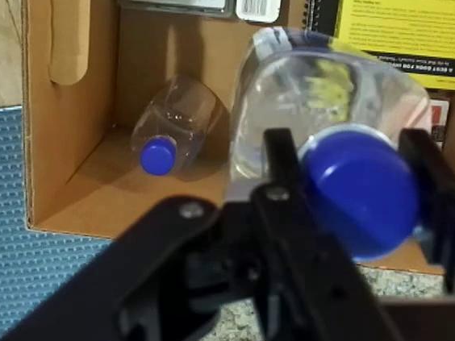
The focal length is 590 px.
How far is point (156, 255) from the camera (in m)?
0.106
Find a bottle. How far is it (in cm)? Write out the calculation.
Position in the image: (181, 113)
Endpoints: (145, 109), (202, 145)
Size in pixels = sqrt((202 - 145)**2 + (145 - 109)**2) = 67 px
Physical size ~ 6.4 cm
Distance = focal length * physical size / size in pixels = 590 * 6.4 / 67 = 56.4 cm
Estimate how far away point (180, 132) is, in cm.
54.7
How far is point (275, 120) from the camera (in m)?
0.195
